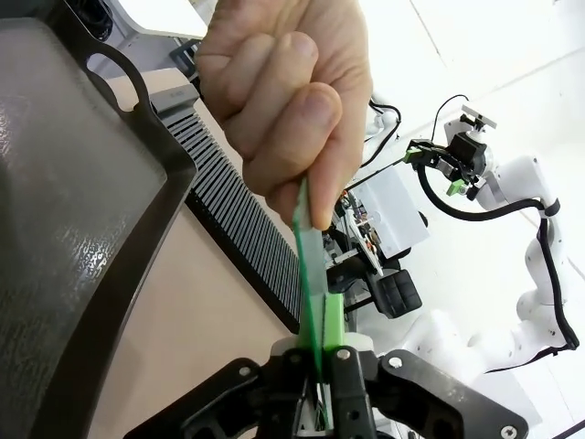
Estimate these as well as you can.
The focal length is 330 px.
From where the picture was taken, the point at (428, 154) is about 548 mm away.
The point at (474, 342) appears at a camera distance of 684 mm.
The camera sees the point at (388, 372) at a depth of 116 mm.
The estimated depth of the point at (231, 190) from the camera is 563 mm.
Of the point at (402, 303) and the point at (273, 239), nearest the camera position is the point at (273, 239).
